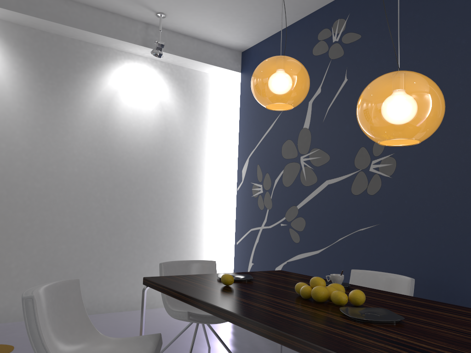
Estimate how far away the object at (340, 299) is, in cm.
193.2
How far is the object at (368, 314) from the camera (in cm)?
172.0
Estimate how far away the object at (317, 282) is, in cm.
205.5
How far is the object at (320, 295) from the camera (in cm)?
198.7
